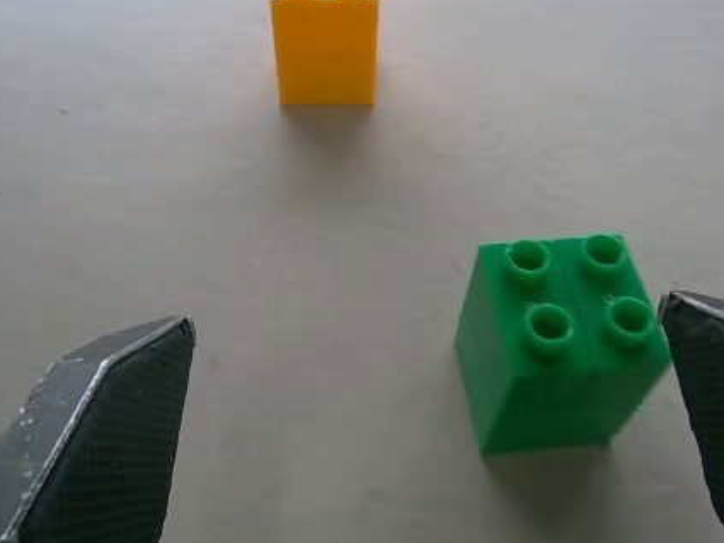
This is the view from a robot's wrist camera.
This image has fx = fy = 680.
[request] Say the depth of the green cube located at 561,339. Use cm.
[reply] 11.0 cm
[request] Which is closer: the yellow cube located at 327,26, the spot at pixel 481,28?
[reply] The yellow cube located at 327,26
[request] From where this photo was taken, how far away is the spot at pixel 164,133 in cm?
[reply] 19.6 cm
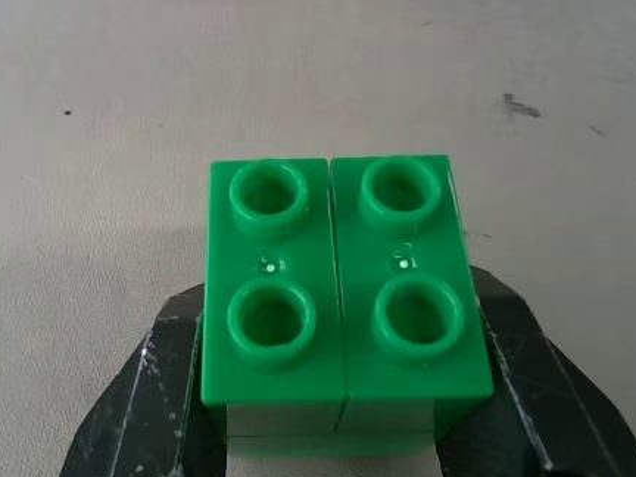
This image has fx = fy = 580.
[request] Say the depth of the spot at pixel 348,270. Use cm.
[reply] 7.4 cm
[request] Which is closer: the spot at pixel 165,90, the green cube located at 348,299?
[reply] The green cube located at 348,299
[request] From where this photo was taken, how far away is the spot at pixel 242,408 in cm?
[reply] 7.0 cm
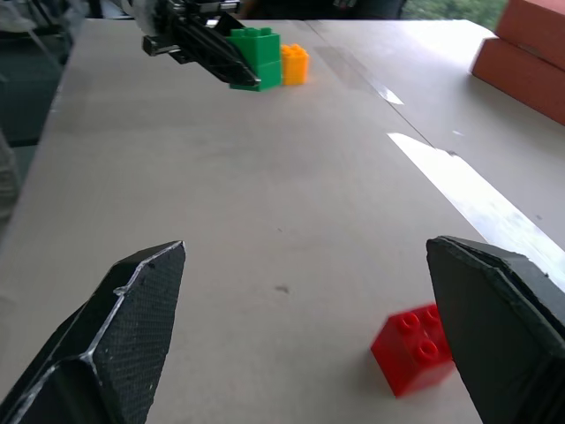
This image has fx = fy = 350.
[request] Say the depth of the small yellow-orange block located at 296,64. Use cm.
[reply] 42.9 cm
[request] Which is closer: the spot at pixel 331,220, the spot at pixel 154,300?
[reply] The spot at pixel 154,300
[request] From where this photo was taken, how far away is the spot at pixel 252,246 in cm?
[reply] 25.0 cm
